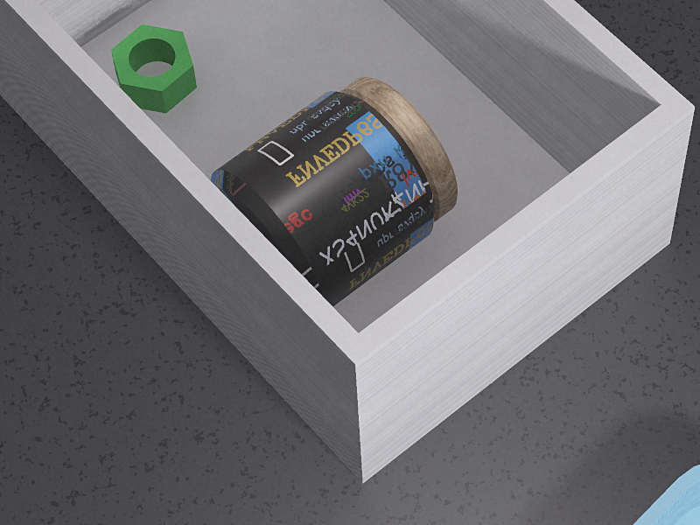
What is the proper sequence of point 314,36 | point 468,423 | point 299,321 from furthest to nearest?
1. point 314,36
2. point 468,423
3. point 299,321

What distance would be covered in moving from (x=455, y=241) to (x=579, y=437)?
12.1 cm

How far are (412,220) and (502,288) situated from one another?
7.4 centimetres

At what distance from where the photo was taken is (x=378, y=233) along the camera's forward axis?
1028 millimetres

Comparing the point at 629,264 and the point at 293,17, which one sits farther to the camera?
the point at 293,17

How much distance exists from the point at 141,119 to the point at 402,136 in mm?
125

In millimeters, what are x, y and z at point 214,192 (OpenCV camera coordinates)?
(-60, -31, 975)

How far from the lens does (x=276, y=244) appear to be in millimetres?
1014

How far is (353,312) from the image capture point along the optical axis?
1.076m

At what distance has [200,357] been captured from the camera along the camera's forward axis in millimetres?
1070

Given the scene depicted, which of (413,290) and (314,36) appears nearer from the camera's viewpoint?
(413,290)

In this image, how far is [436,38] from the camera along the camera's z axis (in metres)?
1.147

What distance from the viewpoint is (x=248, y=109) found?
1.139 metres

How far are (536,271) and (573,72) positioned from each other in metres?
0.107

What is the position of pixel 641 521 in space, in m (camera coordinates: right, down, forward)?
(0.130, 0.115, 0.981)

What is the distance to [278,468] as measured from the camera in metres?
1.038

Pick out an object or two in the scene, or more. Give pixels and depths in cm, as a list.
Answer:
- nut [153, 50]: 114.8 cm

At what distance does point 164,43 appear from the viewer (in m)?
1.140
